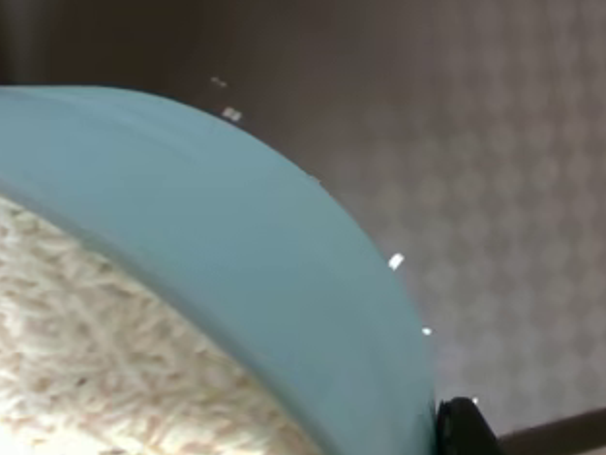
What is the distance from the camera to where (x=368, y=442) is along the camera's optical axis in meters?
0.07

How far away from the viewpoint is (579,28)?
25.9 centimetres

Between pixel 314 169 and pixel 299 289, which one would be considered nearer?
pixel 299 289

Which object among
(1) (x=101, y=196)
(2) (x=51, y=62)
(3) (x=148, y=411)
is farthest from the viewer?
(2) (x=51, y=62)

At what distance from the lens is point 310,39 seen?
24.8 cm

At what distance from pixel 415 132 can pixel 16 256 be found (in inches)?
6.95

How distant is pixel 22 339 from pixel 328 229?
53 millimetres

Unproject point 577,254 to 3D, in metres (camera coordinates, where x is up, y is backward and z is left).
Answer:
(-0.012, -0.265, -0.122)

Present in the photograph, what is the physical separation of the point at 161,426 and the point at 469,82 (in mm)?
199

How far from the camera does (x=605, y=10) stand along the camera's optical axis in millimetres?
260

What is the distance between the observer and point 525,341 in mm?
264

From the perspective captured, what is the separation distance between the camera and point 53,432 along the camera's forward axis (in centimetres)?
10.9

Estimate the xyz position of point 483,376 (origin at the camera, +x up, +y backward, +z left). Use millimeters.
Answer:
(-64, -263, -77)

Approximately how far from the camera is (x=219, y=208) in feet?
0.24

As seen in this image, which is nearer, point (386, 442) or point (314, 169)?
point (386, 442)

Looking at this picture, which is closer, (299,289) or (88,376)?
(299,289)

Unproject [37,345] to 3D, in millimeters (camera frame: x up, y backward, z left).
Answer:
(-18, -108, 40)

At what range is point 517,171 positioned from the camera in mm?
260

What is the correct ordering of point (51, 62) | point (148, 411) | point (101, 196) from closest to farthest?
1. point (101, 196)
2. point (148, 411)
3. point (51, 62)

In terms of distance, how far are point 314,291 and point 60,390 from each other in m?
0.05

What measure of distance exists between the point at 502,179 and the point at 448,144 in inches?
1.12

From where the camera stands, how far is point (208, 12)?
0.24m

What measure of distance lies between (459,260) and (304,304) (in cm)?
19.8
